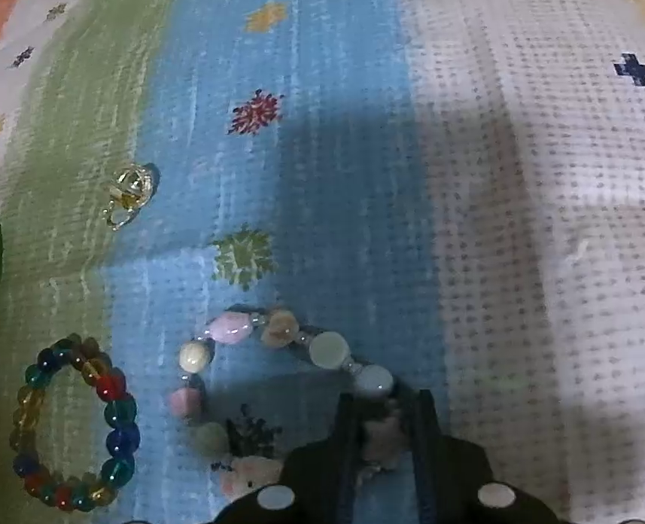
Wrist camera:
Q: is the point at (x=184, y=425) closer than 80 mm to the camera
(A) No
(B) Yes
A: (A) No
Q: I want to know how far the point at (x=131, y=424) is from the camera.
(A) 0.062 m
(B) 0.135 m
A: (B) 0.135 m
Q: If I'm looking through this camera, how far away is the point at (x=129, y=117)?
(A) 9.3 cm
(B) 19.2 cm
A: (B) 19.2 cm
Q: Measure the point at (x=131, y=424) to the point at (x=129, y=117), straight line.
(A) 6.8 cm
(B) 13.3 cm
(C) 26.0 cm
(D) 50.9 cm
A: (B) 13.3 cm
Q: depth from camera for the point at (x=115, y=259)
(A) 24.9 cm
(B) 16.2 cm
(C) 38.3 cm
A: (B) 16.2 cm
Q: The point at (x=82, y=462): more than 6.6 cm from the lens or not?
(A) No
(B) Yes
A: (B) Yes
